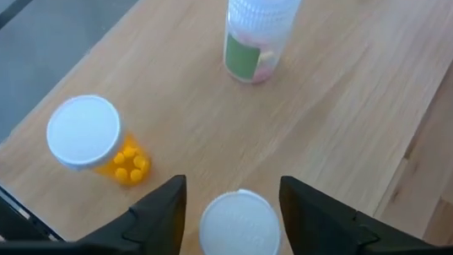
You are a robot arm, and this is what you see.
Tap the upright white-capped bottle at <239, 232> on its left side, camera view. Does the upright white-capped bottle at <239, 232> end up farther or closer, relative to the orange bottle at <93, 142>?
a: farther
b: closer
a
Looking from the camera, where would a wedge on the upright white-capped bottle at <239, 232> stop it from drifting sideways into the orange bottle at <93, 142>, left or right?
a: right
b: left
b
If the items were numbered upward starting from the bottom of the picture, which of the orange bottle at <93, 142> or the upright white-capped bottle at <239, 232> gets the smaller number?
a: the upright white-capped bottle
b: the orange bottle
a
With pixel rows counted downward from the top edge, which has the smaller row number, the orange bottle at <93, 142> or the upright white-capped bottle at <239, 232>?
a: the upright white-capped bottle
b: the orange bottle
b
